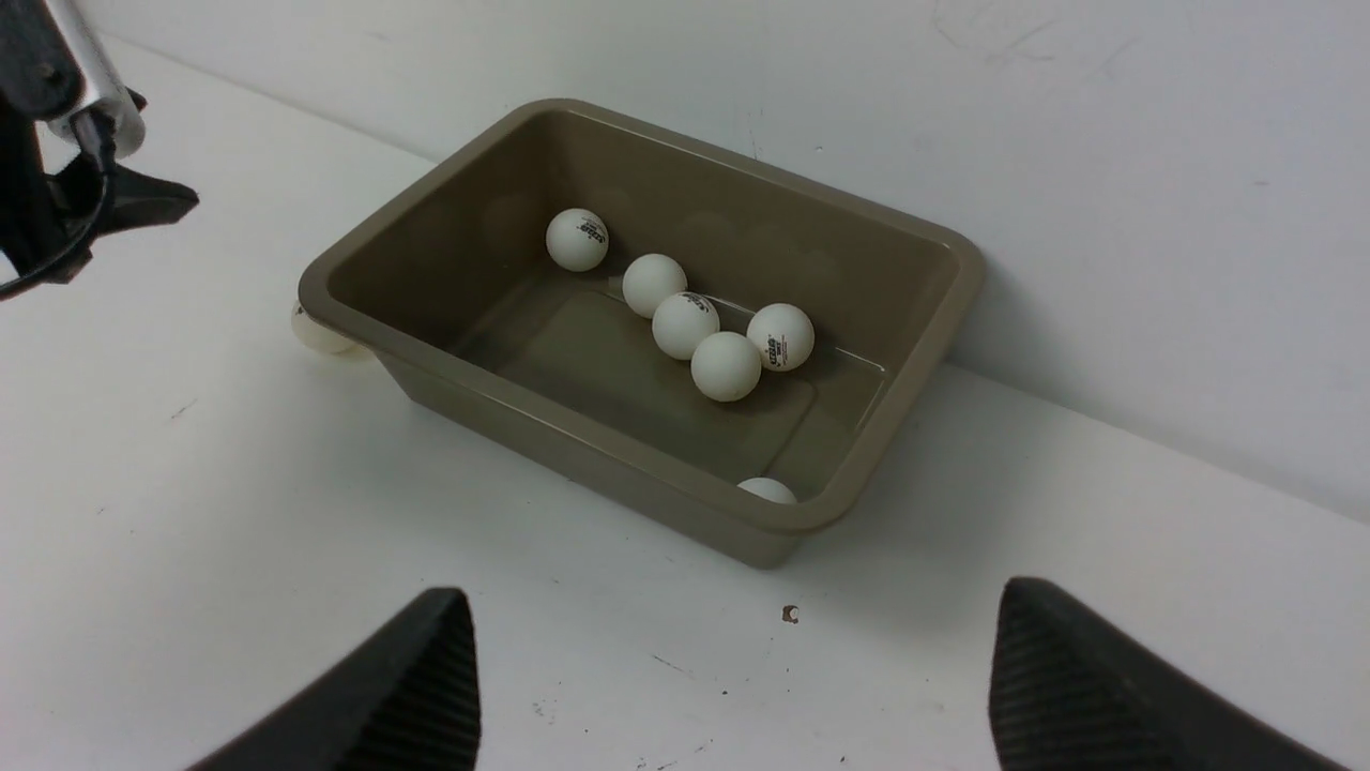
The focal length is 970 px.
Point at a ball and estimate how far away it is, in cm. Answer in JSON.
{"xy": [578, 233], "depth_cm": 61.9}
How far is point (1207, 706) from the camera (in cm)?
8.6
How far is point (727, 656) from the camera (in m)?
0.463
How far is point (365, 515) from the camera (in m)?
0.517
